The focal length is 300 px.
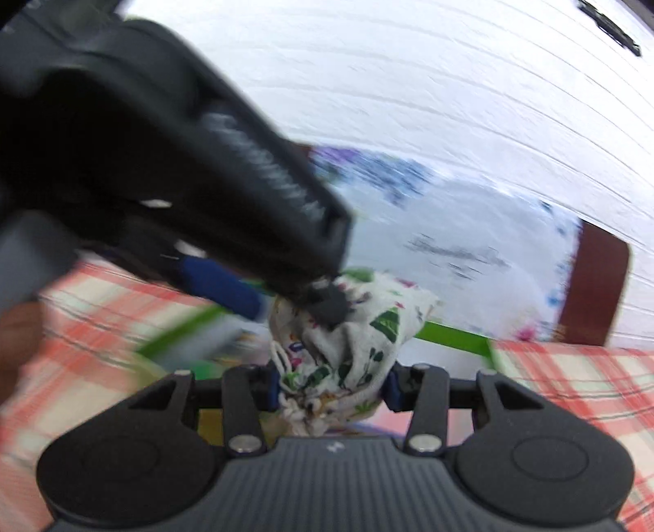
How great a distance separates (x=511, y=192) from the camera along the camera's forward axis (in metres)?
0.405

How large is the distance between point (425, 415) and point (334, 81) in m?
0.466

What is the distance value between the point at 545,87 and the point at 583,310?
431 millimetres

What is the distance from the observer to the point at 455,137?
406mm

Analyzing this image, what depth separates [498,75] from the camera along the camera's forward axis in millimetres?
367

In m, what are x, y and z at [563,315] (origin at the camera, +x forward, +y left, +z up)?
(0.455, -0.432, -0.063)

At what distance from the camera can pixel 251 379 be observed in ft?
0.302

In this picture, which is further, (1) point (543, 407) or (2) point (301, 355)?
(2) point (301, 355)

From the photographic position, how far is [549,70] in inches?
13.79

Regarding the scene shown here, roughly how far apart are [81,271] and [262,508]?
1.799 feet

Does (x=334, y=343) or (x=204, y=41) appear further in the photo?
(x=204, y=41)

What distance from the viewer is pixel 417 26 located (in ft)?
1.153

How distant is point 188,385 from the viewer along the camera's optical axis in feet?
0.252

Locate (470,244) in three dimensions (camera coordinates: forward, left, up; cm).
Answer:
(42.7, -20.4, 5.6)

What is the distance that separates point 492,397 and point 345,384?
2.31 inches

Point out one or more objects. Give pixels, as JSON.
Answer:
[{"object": "white drawstring pouch", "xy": [352, 340]}]

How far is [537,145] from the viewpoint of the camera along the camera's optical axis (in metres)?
0.398

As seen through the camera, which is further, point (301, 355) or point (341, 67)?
point (341, 67)
